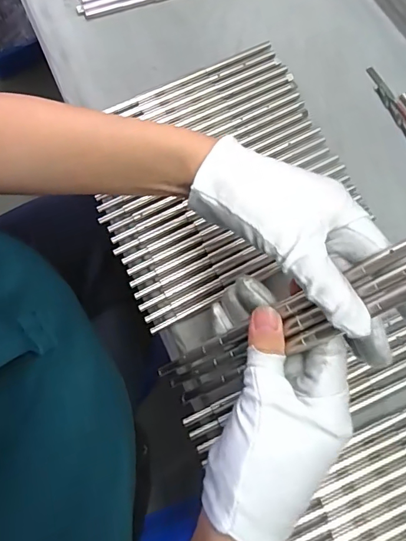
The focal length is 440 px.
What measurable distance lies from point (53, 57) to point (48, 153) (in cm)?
16.9

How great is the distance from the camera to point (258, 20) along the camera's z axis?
0.405 metres

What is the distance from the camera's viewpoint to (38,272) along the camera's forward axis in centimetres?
28.2

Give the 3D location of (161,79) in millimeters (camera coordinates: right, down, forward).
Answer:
(-42, -186, 389)

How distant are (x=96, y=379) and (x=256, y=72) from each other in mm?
304

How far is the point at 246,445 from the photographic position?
0.259 meters

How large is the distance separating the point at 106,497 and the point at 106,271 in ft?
0.718

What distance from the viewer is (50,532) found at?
0.223m

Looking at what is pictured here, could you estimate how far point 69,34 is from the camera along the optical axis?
384mm

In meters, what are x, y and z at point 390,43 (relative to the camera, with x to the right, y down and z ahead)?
(0.187, -0.234, 0.425)

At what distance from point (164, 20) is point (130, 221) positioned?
212 millimetres

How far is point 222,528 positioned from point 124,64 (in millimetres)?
359

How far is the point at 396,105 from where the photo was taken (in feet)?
1.359

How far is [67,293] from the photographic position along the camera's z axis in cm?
30.1

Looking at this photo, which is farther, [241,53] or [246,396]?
[241,53]

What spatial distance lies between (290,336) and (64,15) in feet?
1.201

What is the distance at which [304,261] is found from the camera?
0.247 metres

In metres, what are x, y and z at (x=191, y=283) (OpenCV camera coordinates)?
(-0.014, 0.004, 0.376)

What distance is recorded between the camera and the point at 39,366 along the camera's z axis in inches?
9.79
